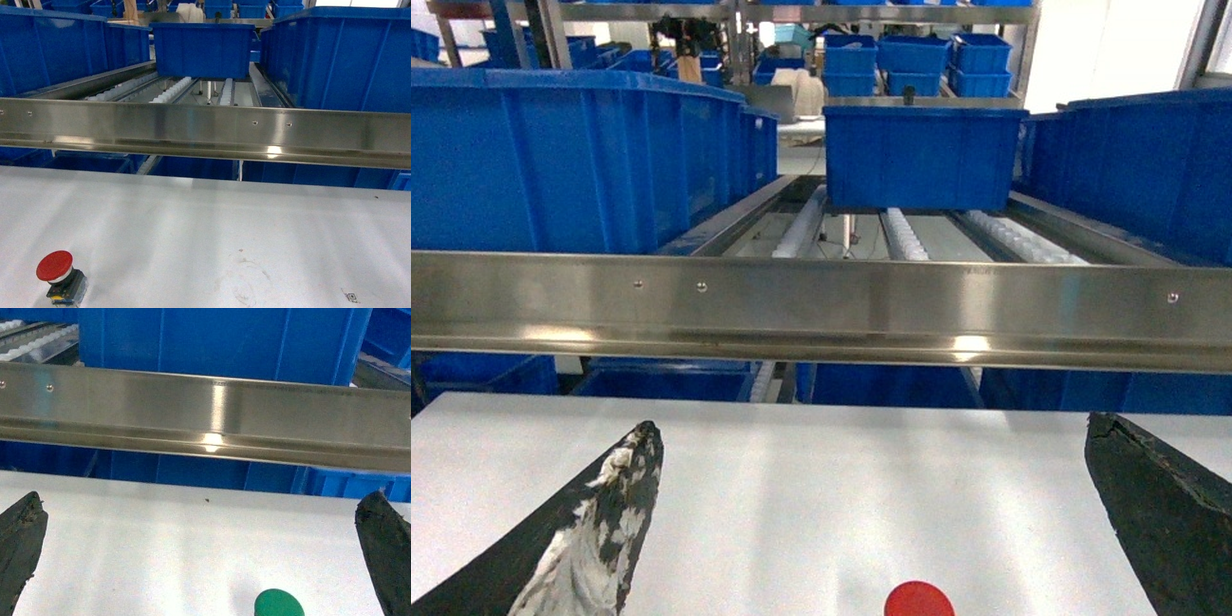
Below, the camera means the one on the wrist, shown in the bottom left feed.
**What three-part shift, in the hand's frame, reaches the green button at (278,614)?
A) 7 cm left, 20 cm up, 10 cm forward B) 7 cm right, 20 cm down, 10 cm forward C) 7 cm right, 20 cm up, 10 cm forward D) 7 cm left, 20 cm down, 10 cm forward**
B)

